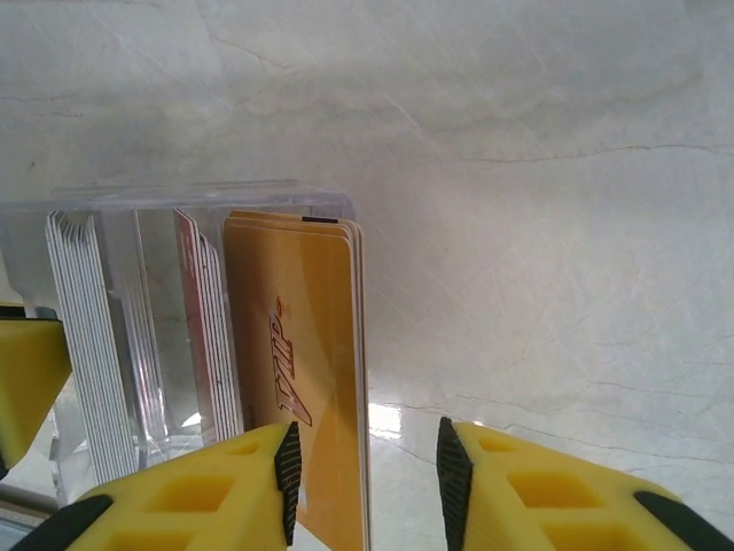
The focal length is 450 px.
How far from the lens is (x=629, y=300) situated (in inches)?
6.51

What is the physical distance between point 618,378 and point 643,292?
0.035m

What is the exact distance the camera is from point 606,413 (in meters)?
0.177

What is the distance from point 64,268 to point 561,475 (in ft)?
0.400

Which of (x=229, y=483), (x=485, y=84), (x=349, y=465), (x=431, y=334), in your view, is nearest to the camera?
(x=229, y=483)

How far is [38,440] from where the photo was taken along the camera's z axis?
191 mm

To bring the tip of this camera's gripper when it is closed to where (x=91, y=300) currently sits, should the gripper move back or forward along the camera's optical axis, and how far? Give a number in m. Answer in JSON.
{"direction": "forward", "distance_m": 0.026}

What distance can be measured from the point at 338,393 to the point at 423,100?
0.104 m

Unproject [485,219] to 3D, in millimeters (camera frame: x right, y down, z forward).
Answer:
(44, -20, 161)

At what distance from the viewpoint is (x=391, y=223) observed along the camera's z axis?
0.533 feet

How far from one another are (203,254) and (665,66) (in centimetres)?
15.7

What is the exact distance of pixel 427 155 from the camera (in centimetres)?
15.6

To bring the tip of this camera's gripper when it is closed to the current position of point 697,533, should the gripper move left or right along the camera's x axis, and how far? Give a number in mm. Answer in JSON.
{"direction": "right", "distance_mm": 39}

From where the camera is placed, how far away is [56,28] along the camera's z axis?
0.152 metres

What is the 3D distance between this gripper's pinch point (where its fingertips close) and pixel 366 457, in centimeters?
0.7

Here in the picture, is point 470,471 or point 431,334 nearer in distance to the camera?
point 470,471

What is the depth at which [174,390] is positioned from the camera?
0.182 meters

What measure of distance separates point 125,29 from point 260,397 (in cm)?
13.1

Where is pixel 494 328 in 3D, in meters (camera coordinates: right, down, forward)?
(0.050, 0.020, 0.170)

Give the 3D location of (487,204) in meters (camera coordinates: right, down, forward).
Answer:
(0.045, -0.026, 0.159)

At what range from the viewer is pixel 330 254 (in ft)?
0.292

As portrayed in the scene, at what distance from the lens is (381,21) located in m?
0.147

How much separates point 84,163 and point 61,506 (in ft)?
0.492

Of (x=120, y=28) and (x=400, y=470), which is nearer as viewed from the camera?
(x=120, y=28)

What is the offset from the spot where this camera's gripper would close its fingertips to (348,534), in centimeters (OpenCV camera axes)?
(-0.5, 2.7, 1.5)

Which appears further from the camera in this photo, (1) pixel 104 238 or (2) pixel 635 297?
(2) pixel 635 297

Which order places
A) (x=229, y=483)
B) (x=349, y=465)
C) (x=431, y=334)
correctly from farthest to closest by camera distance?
(x=431, y=334)
(x=349, y=465)
(x=229, y=483)
